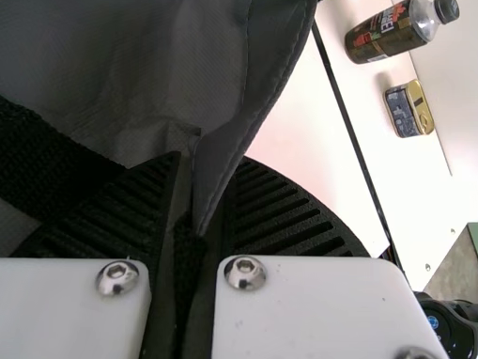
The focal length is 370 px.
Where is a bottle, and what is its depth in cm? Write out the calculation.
Pixel: (408, 25)
Edges: (391, 6), (412, 48)
Size in pixels = sqrt((412 - 391)^2 + (48 - 6)^2) = 47 px
Actual size ≈ 7.2 cm
Depth = focal length * actual size / size in pixels = 370 * 7.2 / 47 = 56.7 cm
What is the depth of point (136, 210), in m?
0.093
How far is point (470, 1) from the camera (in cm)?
66.8
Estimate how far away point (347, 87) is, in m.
0.594
